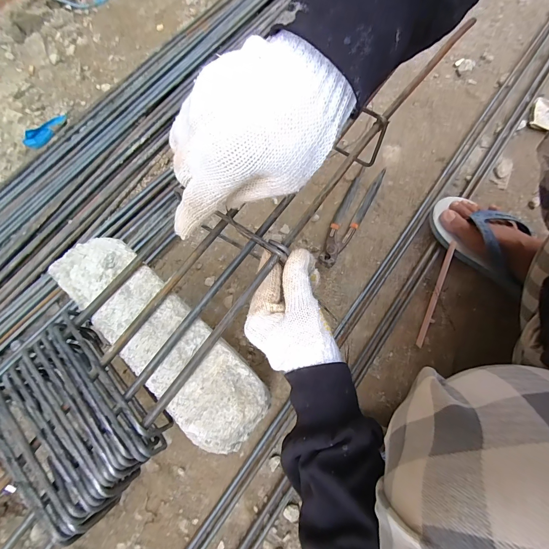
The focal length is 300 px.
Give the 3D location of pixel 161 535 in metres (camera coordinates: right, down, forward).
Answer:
(-0.147, 0.337, 0.392)

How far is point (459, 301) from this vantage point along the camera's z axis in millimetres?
490

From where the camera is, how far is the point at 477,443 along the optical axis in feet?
0.364

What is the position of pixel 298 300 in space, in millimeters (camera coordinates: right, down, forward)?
(22, 23, 271)

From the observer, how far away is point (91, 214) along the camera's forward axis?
54.6 cm

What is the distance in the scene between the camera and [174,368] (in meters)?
0.273

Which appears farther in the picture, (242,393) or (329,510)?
(242,393)

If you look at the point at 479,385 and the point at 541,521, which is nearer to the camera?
the point at 541,521

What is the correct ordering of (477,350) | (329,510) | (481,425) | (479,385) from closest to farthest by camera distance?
(481,425) < (479,385) < (329,510) < (477,350)

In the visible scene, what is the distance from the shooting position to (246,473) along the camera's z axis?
412 millimetres

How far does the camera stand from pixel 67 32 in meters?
0.758

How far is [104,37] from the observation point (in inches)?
29.48

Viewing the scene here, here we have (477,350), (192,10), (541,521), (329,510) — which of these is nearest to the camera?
(541,521)

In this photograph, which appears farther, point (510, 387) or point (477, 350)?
point (477, 350)

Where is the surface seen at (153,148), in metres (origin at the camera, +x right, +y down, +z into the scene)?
(-0.234, -0.245, 0.589)

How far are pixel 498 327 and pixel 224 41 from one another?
0.780 metres

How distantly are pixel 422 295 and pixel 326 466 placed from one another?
35.7cm

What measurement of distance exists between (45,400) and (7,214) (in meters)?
0.439

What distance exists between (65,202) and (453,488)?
642 mm

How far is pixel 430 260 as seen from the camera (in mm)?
501

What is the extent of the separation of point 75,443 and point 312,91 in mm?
309

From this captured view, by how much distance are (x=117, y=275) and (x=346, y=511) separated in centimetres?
27.8

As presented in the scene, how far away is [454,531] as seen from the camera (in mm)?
94
